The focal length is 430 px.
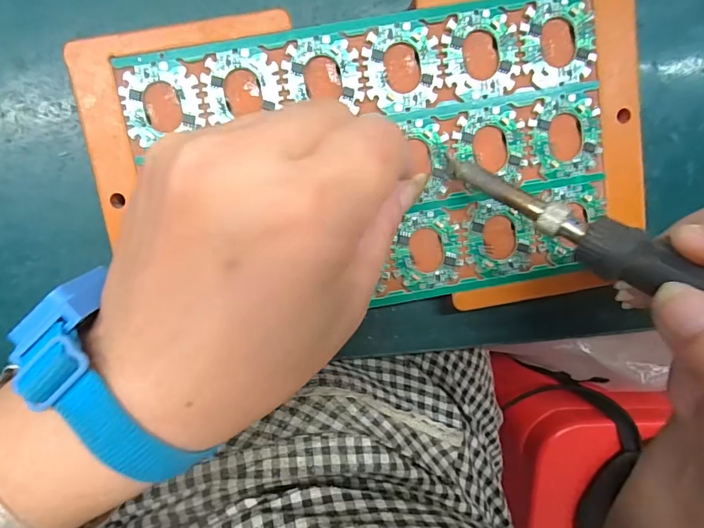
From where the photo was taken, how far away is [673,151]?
222 millimetres

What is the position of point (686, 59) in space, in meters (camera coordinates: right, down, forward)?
(0.158, -0.097, 0.218)

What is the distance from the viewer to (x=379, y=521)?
7.46 inches

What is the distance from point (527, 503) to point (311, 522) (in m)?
0.480

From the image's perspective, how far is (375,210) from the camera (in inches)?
4.52

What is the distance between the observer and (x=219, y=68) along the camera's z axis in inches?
7.02

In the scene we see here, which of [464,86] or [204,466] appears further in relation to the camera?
[204,466]

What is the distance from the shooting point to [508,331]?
0.221m

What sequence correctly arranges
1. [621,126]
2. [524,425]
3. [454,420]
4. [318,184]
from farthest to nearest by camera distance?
[524,425] → [454,420] → [621,126] → [318,184]

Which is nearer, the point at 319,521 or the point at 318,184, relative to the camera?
the point at 318,184

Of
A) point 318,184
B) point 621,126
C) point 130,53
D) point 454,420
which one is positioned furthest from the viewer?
point 454,420

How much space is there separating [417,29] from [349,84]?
1.41 inches

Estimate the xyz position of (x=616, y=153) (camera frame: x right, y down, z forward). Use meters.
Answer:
(0.119, -0.050, 0.204)

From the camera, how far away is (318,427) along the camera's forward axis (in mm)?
245

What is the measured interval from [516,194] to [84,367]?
0.159 m

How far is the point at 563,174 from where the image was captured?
0.199m

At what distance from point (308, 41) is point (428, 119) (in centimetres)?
6.0

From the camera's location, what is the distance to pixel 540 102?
19.5 centimetres

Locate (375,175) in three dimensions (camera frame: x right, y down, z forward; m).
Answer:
(0.006, -0.022, 0.111)

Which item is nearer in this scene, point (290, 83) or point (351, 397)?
point (290, 83)

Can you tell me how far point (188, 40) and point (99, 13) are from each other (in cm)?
5.0

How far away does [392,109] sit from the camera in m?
0.188

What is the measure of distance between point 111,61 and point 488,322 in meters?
0.205
